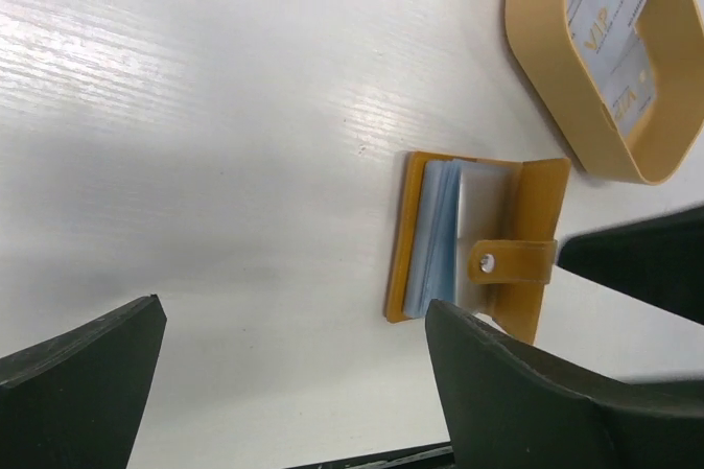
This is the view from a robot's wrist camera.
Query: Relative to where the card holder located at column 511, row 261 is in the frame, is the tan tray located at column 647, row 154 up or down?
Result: Up
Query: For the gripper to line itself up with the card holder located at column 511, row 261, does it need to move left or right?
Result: Right
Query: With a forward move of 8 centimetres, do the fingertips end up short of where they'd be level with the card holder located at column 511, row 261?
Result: No
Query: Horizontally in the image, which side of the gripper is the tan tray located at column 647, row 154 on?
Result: Right
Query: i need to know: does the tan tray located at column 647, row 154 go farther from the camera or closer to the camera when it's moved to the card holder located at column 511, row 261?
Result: Closer
